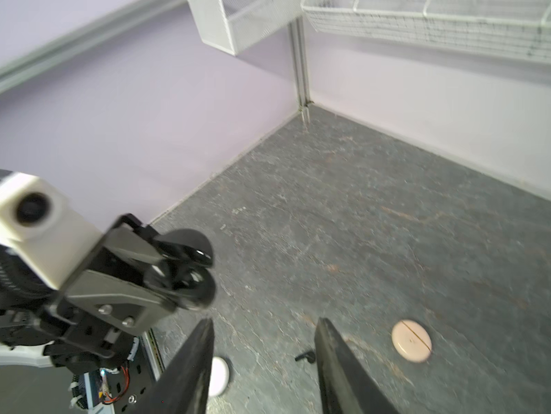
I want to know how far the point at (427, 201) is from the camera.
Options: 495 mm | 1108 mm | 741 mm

495 mm

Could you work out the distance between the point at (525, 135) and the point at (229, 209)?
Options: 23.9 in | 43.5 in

23.9 in

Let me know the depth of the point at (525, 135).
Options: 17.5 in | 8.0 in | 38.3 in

17.5 in

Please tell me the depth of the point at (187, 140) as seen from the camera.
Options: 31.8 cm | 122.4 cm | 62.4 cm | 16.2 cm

62.4 cm

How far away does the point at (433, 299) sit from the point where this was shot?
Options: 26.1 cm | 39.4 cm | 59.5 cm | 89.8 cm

39.4 cm

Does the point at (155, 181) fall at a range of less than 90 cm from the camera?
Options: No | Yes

Yes

